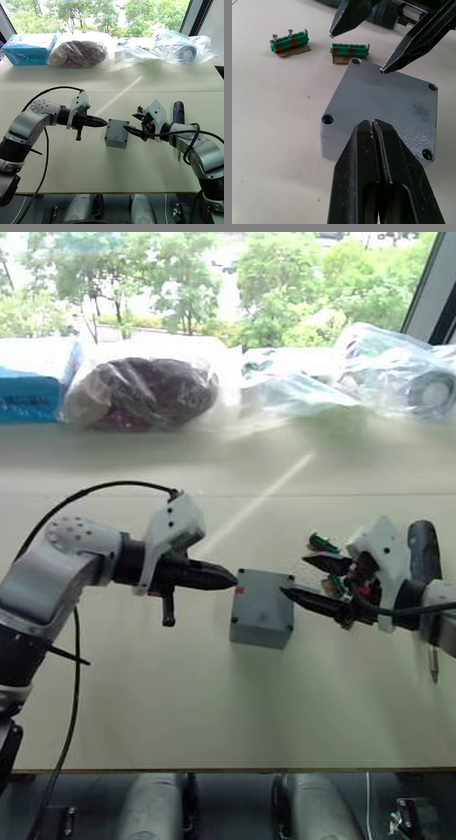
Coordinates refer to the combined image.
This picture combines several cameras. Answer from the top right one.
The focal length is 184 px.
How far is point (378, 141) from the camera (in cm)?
7.6
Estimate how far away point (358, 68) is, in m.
0.15
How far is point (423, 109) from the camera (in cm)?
14.0
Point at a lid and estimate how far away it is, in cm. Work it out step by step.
Pixel: (383, 105)
Edge pixels: (326, 108), (436, 115)
Size in pixels = sqrt((436 - 326)^2 + (115 - 108)^2) = 110 px
Actual size: about 8.2 cm
Depth = focal length * actual size / size in pixels = 184 * 8.2 / 110 = 13.7 cm
